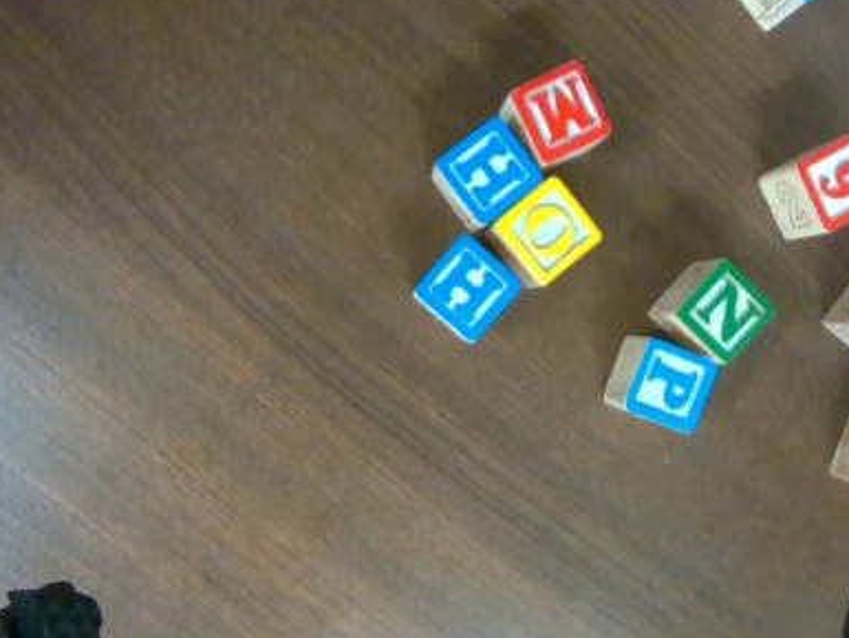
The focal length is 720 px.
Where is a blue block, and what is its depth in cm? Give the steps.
Location: (473, 288)
Edges: (441, 320), (495, 259)
Span in the image = sqrt((495 - 441)^2 + (320 - 259)^2) = 81 px
Real span: about 3.1 cm
Depth = focal length * real span / span in the image = 720 * 3.1 / 81 = 27.6 cm
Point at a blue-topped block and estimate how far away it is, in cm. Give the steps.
Location: (486, 175)
Edges: (450, 202), (522, 148)
Span in the image = sqrt((522 - 450)^2 + (202 - 148)^2) = 90 px
Real span: about 3.4 cm
Depth = focal length * real span / span in the image = 720 * 3.4 / 90 = 27.2 cm
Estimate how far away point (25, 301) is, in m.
0.289
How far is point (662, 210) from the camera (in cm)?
30.5
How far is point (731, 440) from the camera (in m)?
0.314
